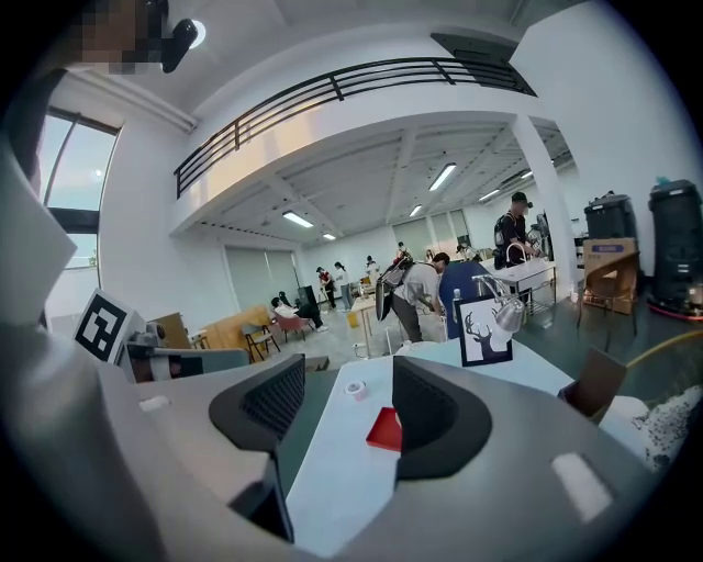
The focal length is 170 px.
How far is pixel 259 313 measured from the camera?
3616 millimetres

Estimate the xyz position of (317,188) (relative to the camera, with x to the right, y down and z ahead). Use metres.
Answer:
(-0.566, -1.580, 2.737)

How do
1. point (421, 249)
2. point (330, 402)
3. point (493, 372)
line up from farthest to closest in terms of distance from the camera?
point (421, 249)
point (330, 402)
point (493, 372)

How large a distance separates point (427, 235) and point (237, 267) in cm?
487.8

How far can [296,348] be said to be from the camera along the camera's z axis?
3.080 metres

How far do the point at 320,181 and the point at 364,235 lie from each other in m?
2.136

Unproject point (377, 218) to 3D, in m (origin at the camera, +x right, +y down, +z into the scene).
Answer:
(0.743, -1.565, 4.331)

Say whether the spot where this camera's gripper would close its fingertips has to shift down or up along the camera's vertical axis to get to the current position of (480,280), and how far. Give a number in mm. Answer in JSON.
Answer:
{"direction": "up", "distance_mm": 42}

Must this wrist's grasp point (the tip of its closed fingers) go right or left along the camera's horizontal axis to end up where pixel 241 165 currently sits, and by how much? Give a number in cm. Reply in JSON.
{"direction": "left", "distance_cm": 125.0}

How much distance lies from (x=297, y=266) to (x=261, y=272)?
39.27 inches

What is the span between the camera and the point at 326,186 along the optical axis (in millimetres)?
2746

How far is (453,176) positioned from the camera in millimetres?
3210

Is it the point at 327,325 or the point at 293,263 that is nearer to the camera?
the point at 327,325

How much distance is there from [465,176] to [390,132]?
2554 mm

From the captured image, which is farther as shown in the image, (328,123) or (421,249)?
(421,249)

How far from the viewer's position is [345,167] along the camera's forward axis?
2304 millimetres

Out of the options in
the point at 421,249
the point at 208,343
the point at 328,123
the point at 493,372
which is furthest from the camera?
the point at 421,249

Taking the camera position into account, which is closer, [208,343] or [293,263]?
[208,343]

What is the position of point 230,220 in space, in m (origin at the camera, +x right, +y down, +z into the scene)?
(-2.415, -1.147, 2.848)

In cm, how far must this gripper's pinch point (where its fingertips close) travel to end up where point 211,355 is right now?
13.2

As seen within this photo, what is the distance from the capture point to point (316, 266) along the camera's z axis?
4607 mm

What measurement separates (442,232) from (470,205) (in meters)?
1.215

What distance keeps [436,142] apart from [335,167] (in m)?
1.600

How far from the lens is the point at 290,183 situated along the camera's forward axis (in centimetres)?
235.0

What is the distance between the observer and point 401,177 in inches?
108.79

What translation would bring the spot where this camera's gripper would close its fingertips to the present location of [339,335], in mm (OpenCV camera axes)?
(-190, 1121, 3116)

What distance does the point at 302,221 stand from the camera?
3.366 meters
